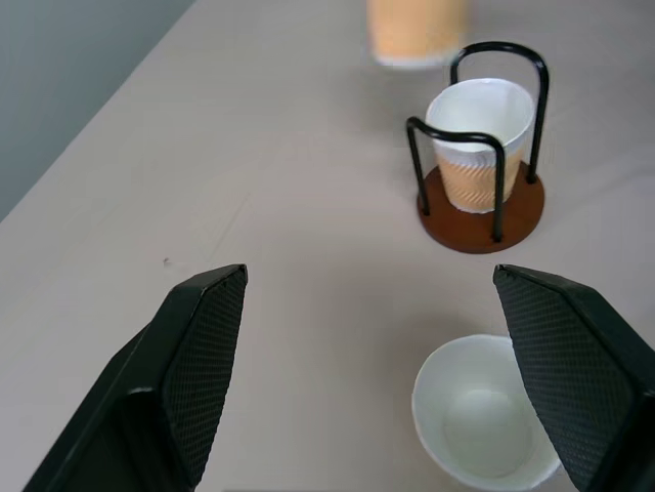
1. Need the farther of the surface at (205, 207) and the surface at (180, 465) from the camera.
Comparing how far the surface at (205, 207) and the surface at (180, 465) are from the camera, the farther is the surface at (205, 207).
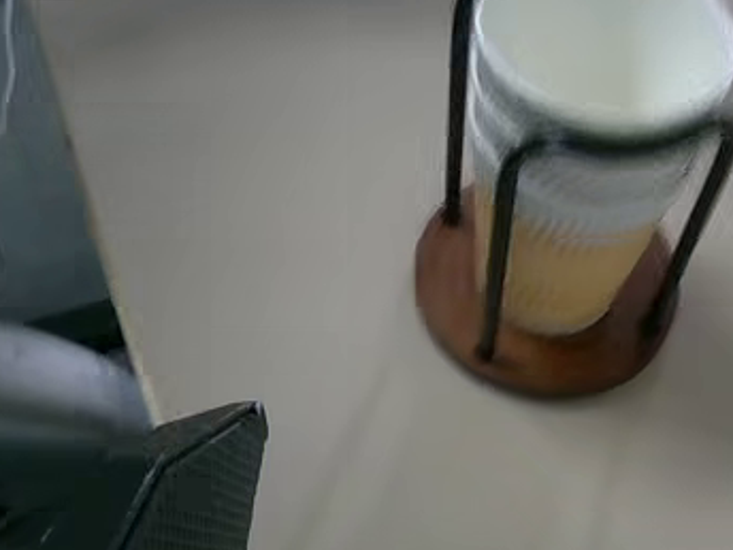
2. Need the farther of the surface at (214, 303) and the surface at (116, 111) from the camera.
Comparing how far the surface at (214, 303) and the surface at (116, 111) are from the camera, the farther is the surface at (116, 111).
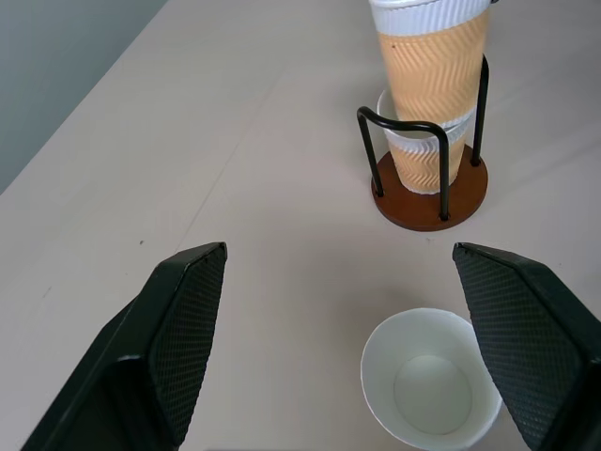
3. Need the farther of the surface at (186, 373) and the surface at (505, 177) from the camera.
Comparing how far the surface at (186, 373) and the surface at (505, 177) are from the camera, the farther is the surface at (505, 177).
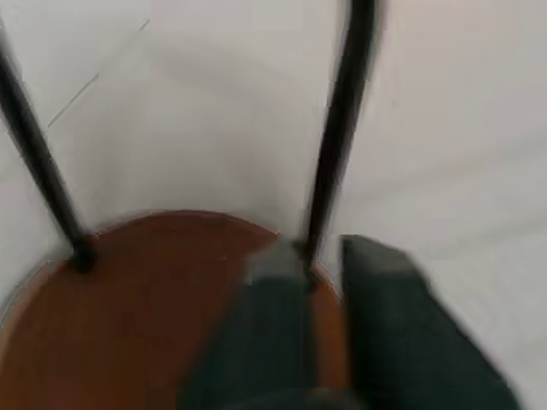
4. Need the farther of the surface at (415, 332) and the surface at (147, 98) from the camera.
Comparing how far the surface at (415, 332) and the surface at (147, 98) are from the camera, the farther is the surface at (147, 98).
